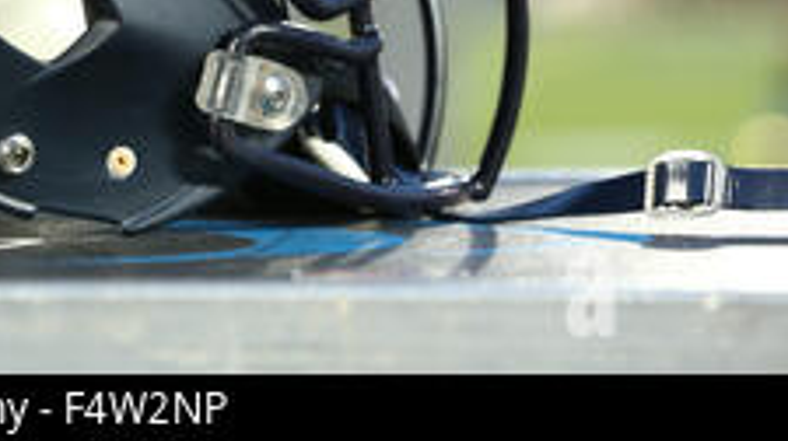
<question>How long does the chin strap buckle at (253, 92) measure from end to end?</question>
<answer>0.036 m</answer>
